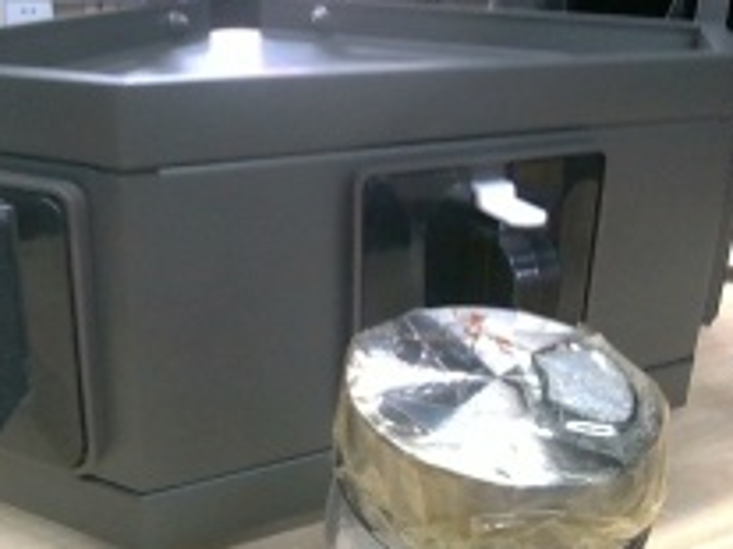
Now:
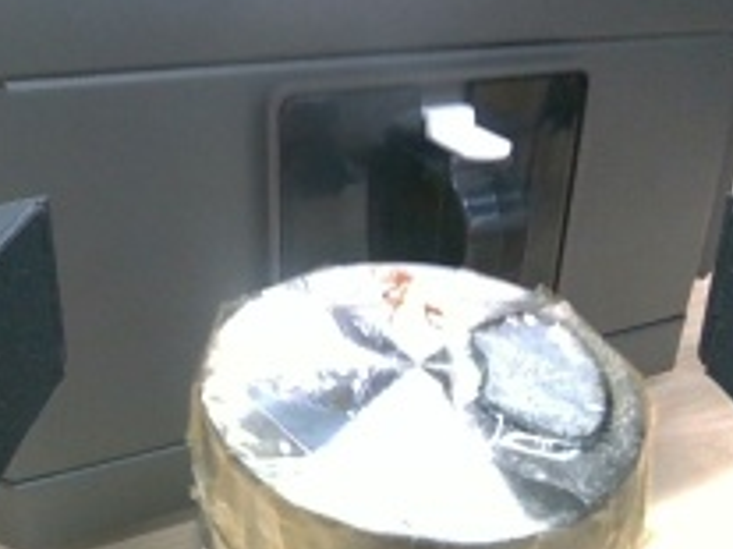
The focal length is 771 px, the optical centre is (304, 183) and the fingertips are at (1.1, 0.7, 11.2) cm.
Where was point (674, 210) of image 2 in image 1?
[680, 266]
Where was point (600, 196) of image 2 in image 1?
[617, 254]
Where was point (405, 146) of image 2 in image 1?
[459, 215]
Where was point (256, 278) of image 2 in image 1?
[342, 319]
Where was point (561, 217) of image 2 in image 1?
[585, 271]
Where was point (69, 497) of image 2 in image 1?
[182, 509]
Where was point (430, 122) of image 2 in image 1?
[480, 195]
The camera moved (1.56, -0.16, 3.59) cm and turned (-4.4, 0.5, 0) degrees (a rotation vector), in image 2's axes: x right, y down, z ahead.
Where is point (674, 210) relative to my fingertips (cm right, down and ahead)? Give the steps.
Same point in image 1: (680, 266)
Lens distortion: small, but the point shifts too little to triangulate reliably
Depth by eye ≈ 23.2 cm
Right of the camera = (x - centre x) * depth / focal length = (674 - 304) * 23.2 / 771 = 11.1 cm
Down from the camera = (y - centre y) * depth / focal length = (210 - 183) * 23.2 / 771 = 0.8 cm
From the fingertips = (right, down, depth) - fingertips = (11.1, 0.8, 23.2) - (1.1, 0.7, 11.2) = (10.0, 0.1, 12.0) cm
Would the fingertips close on that exact spot? no
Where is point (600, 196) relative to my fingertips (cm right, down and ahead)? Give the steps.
Same point in image 1: (617, 254)
Lens distortion: small
Corrected for the turn = (617, 254) rotated by (4.4, -0.5, 0) degrees = (608, 194)
Disparity in x = 608 - 600 = 8 px, too small to triangulate
Depth by eye ≈ 21.6 cm
Right of the camera = (x - centre x) * depth / focal length = (600 - 304) * 21.6 / 771 = 8.3 cm
Down from the camera = (y - centre y) * depth / focal length = (196 - 183) * 21.6 / 771 = 0.4 cm
From the fingertips = (right, down, depth) - fingertips = (8.3, 0.4, 21.6) - (1.1, 0.7, 11.2) = (7.2, -0.3, 10.4) cm
Would the fingertips close on that exact spot? no
